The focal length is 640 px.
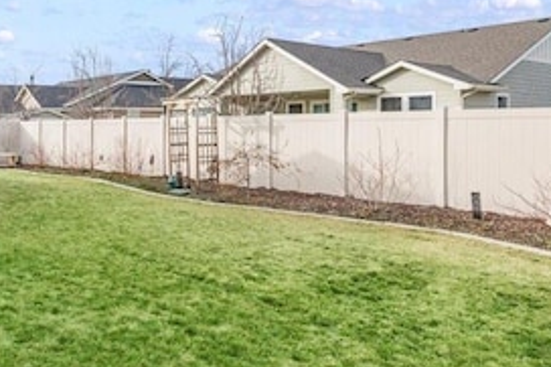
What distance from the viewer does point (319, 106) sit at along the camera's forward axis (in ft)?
65.3

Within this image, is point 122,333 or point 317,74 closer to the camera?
point 122,333

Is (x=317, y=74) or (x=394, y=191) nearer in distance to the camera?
(x=394, y=191)

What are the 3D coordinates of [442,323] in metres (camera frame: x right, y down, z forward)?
(1.10, 0.95, 4.78)

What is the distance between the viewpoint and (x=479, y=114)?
33.2 feet

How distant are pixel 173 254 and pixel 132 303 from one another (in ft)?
5.98

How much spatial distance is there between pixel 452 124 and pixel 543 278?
4.34 metres

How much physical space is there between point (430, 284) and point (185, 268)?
2.09m

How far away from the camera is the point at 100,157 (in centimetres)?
1766

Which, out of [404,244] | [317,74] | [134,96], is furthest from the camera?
[134,96]

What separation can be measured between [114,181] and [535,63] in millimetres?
12601

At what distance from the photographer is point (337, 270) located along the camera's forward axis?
241 inches

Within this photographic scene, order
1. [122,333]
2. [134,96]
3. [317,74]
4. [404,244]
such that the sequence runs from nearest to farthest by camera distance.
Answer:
1. [122,333]
2. [404,244]
3. [317,74]
4. [134,96]

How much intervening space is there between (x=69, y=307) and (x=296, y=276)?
2.13 m

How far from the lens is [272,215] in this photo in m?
10.0

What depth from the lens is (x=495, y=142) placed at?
994cm

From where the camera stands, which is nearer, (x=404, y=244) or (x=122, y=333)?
(x=122, y=333)

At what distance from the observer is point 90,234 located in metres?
7.31

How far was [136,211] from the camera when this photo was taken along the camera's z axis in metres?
9.54

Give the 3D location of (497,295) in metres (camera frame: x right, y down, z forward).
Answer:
(1.71, 0.87, 5.65)

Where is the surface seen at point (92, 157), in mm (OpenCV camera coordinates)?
(-5338, -752, 17866)

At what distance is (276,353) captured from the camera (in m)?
3.89

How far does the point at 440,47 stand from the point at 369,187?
1142 centimetres
